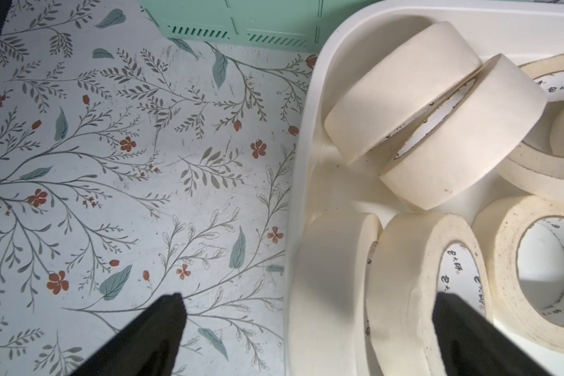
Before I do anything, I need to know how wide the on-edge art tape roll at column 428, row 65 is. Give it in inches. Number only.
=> 1.5
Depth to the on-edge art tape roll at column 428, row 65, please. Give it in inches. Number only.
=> 6.1
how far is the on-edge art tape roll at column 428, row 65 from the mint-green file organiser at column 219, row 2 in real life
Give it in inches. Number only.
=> 7.0
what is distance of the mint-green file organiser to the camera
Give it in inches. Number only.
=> 9.0
